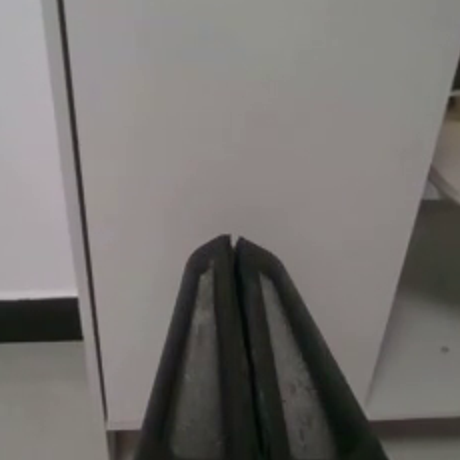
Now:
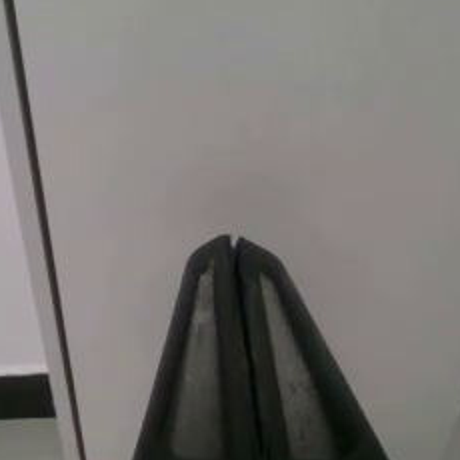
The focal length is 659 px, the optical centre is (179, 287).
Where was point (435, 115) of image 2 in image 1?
[365, 21]
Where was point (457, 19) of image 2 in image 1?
out of view
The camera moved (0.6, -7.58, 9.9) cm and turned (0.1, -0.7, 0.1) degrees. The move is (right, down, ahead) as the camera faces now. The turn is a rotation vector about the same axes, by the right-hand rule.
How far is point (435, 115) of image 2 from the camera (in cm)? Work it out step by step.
Same point in image 1: (365, 21)
Lens distortion: small
With the camera's turn undone = (365, 21) rotated by (-0.1, 0.7, -0.1) degrees = (373, 21)
Shift in y = 21 - 115 = -94 px
Pixels from centre = 21 - 287 = -266 px
Depth = (focal length * move down - pixels from centre * move ahead) / shift = (659 * (-7.58) - (-266) * 9.9) / (-94) = (-4995.22 - (-2633.4)) / (-94) = -2361.82 / (-94) = 25.1 cm
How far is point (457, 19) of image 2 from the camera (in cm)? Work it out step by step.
Same point in image 1: out of view, so can't triangulate
Depth by eye ~ 22.5 cm
